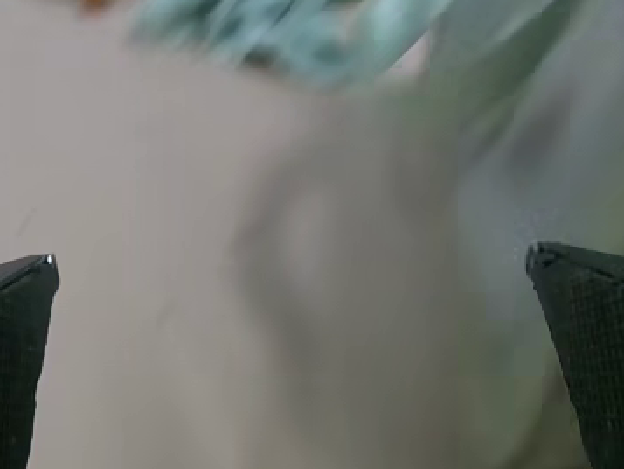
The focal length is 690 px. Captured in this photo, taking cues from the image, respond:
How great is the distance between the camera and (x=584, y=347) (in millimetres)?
93

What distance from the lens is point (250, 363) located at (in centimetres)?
21.3

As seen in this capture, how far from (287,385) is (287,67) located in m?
0.27

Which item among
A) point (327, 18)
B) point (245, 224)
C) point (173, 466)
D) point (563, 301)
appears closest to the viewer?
point (563, 301)

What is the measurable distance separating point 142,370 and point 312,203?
0.12 meters

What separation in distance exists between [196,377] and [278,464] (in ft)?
0.13

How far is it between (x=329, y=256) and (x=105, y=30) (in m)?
0.31

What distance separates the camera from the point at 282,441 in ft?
0.61

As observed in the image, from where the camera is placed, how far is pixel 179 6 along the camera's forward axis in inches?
17.64

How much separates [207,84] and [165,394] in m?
0.25

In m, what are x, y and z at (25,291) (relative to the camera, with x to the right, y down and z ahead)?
(-0.037, 0.007, 0.086)

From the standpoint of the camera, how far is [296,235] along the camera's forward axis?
27.8 centimetres

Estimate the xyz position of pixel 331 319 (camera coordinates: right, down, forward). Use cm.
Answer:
(0.6, 2.8, 23.5)

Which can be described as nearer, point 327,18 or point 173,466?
point 173,466

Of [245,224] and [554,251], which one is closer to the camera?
[554,251]

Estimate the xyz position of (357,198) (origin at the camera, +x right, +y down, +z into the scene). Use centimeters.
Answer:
(1.9, -1.6, 30.5)

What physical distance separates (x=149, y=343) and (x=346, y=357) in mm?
62

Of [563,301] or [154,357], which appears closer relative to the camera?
[563,301]

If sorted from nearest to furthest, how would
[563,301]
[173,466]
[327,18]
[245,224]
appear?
[563,301], [173,466], [245,224], [327,18]

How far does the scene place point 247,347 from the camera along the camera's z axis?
0.719ft

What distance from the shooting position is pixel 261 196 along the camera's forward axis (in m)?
0.30

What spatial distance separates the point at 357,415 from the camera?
0.20m

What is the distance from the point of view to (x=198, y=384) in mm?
203
